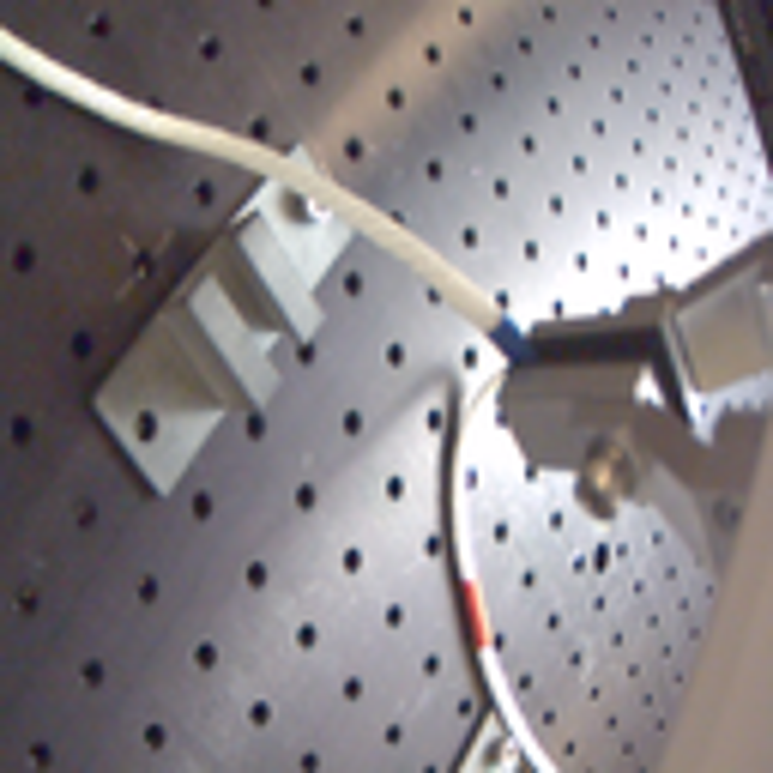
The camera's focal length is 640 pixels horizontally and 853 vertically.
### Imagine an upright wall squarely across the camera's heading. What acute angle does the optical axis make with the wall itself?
Approximately 35°

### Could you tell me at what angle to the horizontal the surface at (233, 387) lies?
Approximately 86°

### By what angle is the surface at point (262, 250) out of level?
Approximately 3°

